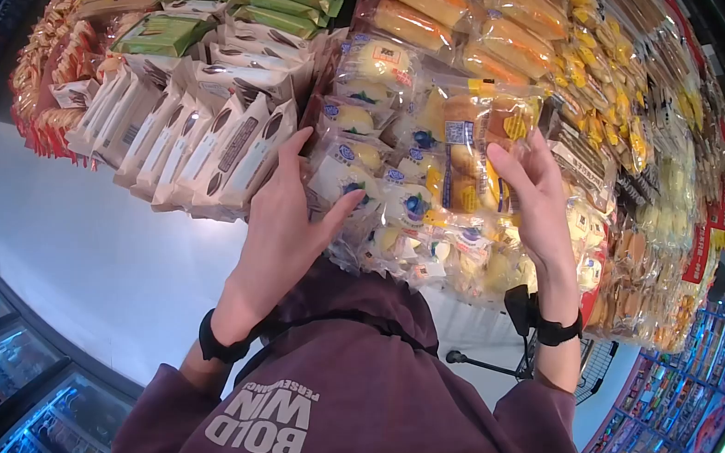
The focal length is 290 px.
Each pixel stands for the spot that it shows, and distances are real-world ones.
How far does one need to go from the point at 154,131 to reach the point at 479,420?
437mm

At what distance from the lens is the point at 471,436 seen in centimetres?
17.5

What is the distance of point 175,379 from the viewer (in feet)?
0.72

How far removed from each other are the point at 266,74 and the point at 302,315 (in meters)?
0.31

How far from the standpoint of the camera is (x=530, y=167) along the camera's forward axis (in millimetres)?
215

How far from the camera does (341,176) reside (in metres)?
0.26

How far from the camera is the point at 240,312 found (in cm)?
22.6

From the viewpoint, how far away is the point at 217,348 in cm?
23.9

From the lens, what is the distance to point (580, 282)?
0.39 meters

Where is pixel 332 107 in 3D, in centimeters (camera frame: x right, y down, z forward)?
(-3.2, -13.1, 29.4)

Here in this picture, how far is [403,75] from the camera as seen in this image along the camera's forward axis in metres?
0.27

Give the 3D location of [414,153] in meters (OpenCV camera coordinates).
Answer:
(0.061, -0.084, 0.318)

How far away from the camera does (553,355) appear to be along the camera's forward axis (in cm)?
24.9

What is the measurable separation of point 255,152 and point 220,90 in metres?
0.10

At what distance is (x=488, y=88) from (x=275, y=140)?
0.20m

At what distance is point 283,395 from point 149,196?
239 millimetres

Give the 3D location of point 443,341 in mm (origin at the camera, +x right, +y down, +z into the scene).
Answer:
(433, 595, 1364)

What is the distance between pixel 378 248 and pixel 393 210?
0.174 feet
